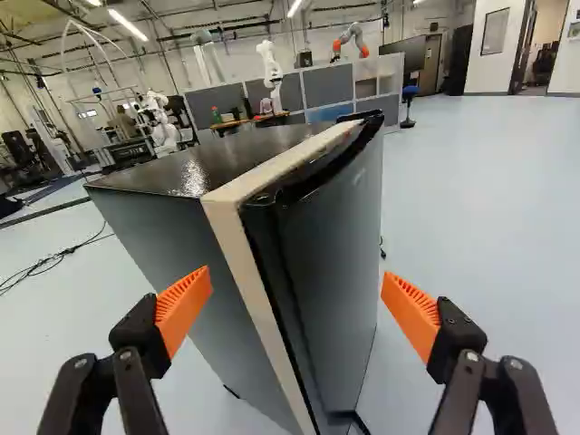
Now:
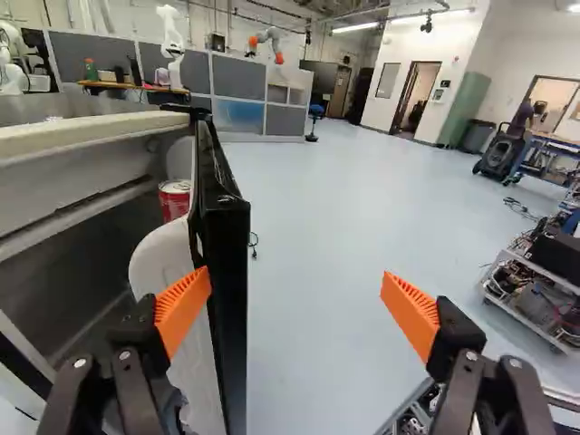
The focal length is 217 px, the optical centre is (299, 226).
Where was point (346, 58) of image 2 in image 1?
[433, 25]
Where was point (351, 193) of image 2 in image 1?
[479, 175]
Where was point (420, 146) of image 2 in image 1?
[557, 99]
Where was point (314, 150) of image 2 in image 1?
[415, 136]
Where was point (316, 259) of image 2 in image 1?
[458, 257]
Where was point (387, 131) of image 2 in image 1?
[505, 92]
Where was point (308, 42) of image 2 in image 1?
[386, 24]
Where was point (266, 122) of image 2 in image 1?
hidden
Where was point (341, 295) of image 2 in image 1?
[507, 300]
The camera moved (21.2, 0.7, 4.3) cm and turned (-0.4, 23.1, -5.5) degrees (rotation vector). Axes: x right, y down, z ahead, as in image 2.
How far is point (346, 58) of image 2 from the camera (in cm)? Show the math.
Match in image 1: (433, 25)
Lens distortion: too large to triangulate
Depth ≈ 875.7 cm
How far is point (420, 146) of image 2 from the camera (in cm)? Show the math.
Match in image 1: (557, 99)
Lens distortion: too large to triangulate
Depth ≈ 636.0 cm
